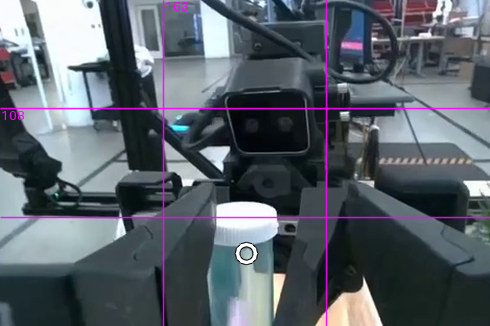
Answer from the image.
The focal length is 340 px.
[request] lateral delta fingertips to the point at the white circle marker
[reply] Just about 0.5 inches left.
